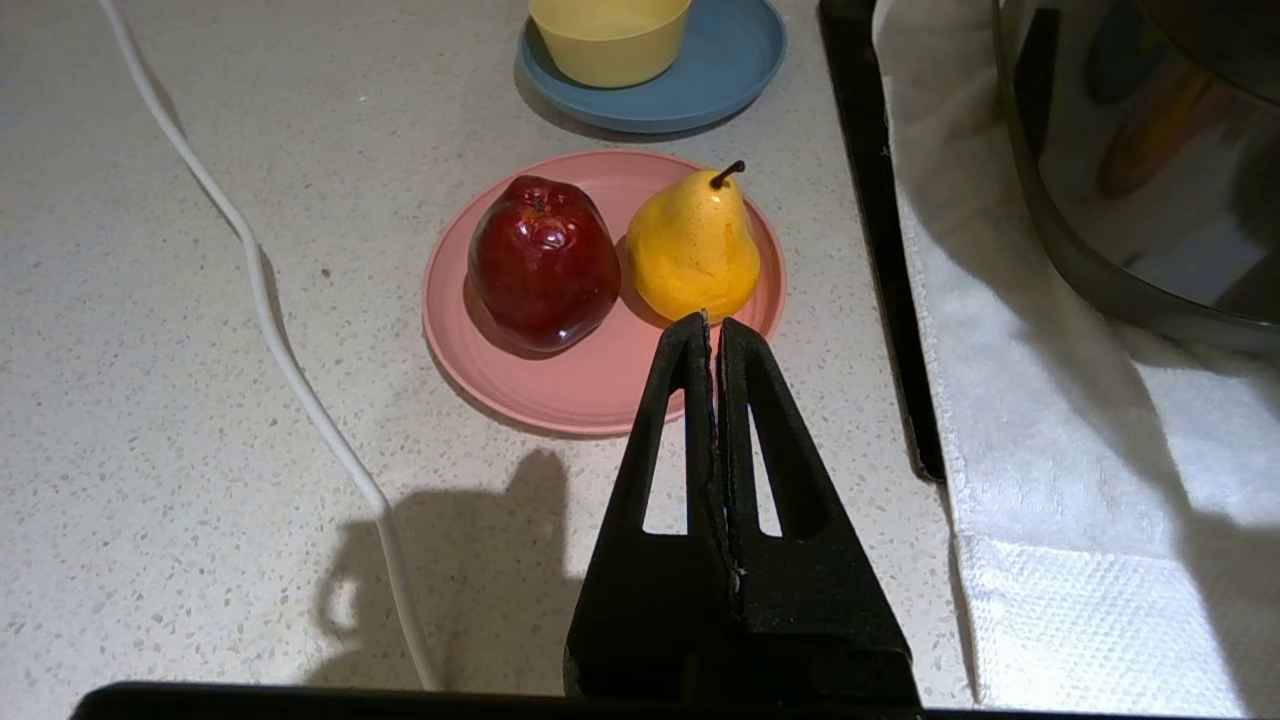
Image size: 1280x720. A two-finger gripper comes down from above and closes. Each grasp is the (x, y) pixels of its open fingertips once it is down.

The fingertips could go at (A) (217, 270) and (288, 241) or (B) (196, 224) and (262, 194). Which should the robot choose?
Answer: B

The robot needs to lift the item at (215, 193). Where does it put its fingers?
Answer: [[202, 214], [247, 191]]

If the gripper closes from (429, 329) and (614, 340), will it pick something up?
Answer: No

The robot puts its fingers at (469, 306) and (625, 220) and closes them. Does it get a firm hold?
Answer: Yes

